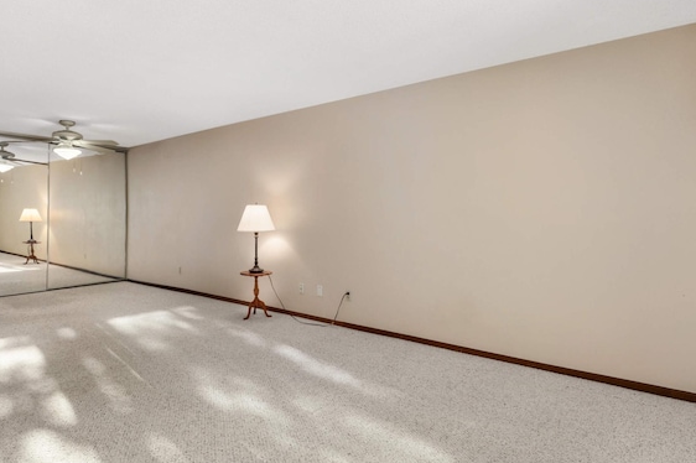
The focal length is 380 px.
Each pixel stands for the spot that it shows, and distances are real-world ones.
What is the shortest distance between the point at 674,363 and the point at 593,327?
0.47 meters

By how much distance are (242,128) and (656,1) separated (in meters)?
4.16

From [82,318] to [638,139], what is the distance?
5332 millimetres

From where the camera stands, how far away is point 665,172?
238 cm

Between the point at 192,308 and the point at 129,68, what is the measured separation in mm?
2759

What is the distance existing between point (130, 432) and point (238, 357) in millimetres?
1109

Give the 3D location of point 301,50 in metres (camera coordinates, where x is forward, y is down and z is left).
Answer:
(2.76, -1.31, 0.33)

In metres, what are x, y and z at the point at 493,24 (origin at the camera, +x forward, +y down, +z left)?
(2.36, -1.31, -0.92)

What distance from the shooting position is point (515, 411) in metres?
2.22

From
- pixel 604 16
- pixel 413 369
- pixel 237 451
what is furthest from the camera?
pixel 413 369

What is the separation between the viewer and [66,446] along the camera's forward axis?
191 centimetres

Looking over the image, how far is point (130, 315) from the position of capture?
4392mm

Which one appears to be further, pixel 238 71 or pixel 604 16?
pixel 238 71

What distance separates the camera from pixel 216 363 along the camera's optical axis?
2978mm

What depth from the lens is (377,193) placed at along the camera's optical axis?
367 cm

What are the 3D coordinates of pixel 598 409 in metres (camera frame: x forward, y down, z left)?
(2.24, 1.05, -1.49)

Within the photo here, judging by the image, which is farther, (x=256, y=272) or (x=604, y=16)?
(x=256, y=272)

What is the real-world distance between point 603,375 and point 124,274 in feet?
22.6

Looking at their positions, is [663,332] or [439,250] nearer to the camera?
[663,332]

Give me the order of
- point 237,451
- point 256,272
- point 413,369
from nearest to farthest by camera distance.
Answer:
point 237,451 < point 413,369 < point 256,272

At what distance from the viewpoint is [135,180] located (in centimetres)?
646

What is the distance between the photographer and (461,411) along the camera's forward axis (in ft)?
7.31

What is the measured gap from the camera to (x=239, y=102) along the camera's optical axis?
4026mm
